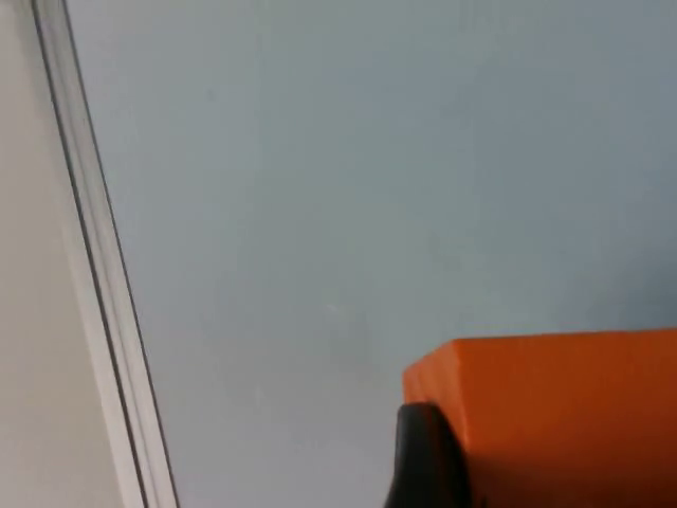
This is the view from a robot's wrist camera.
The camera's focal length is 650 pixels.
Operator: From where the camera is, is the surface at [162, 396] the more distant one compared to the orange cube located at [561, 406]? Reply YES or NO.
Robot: YES.
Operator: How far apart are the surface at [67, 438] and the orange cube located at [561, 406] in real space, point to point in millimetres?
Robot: It comes to 184mm.
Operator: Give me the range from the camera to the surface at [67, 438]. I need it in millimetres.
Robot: It's about 230mm away.
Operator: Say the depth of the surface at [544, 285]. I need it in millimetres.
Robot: Somewhere near 250mm.
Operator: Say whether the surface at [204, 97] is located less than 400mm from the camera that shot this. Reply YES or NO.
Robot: YES.
